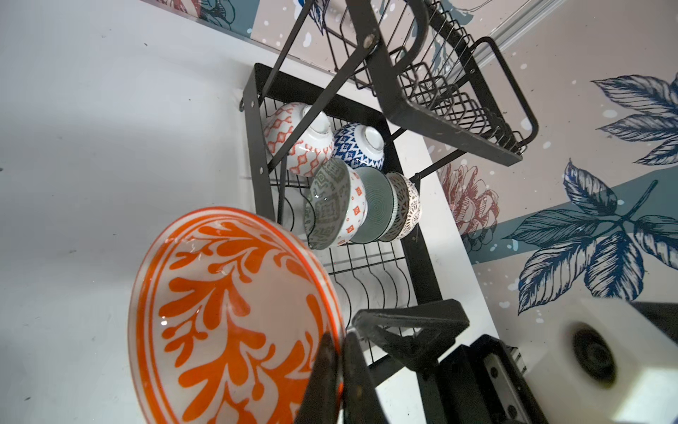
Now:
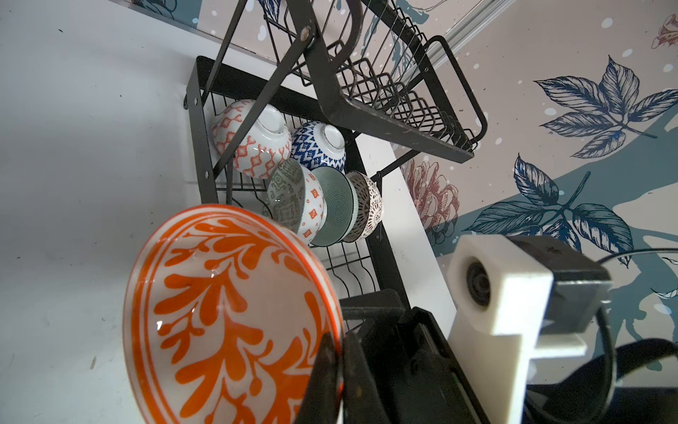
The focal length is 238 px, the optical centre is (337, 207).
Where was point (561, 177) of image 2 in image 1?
[621, 186]
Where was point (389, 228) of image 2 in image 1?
[425, 231]
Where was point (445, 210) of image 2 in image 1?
[483, 216]
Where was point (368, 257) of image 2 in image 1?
[402, 258]
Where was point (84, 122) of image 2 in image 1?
[161, 122]
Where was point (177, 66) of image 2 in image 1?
[234, 72]
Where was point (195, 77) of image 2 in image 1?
[253, 82]
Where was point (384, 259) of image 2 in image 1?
[419, 261]
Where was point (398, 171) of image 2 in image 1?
[435, 174]
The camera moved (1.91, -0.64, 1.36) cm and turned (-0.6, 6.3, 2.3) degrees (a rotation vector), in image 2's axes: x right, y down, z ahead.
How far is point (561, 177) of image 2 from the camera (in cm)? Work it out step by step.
In image 1: (621, 186)
Lens distortion: small
Without the rotation = (621, 186) rotated by (0.6, -6.3, -2.3) degrees = (564, 176)
Disparity in x = 564 − 561 = 3 px, too small to triangulate
Depth by eye ≈ 52.5 cm
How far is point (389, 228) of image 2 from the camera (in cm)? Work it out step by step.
In image 1: (425, 231)
Lens distortion: small
Without the rotation = (425, 231) rotated by (0.6, -6.3, -2.3) degrees = (397, 225)
Disparity in x = 397 − 389 = 8 px, too small to triangulate
Depth by eye ≈ 57.2 cm
